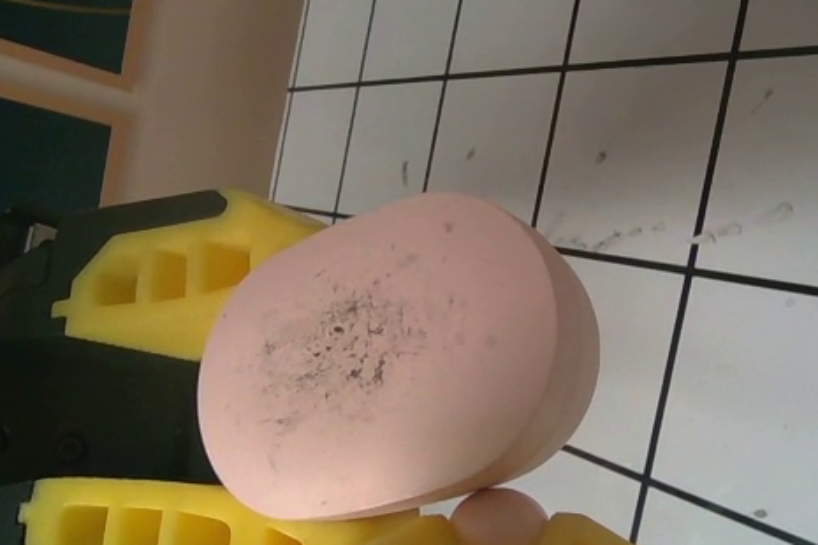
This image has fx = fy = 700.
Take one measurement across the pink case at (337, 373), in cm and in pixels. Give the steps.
True span ≈ 5.9 cm
Edge pixels: (198, 412), (590, 303)
Apparent span = √((590 − 198)² + (412 − 303)²) = 407 px
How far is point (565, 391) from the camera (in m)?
0.09
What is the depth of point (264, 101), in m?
0.65
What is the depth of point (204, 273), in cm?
12.5
